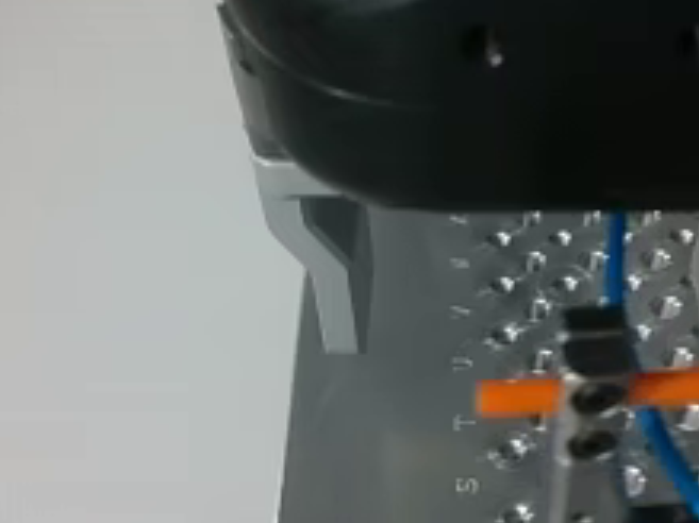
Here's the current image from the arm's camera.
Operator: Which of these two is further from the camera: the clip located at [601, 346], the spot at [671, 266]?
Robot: I'd go with the spot at [671, 266].
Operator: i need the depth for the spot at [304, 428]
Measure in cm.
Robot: Close to 27.2 centimeters.
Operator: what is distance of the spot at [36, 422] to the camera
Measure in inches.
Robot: I'd estimate 11.7 inches.
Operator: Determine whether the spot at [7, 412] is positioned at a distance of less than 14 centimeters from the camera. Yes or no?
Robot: no
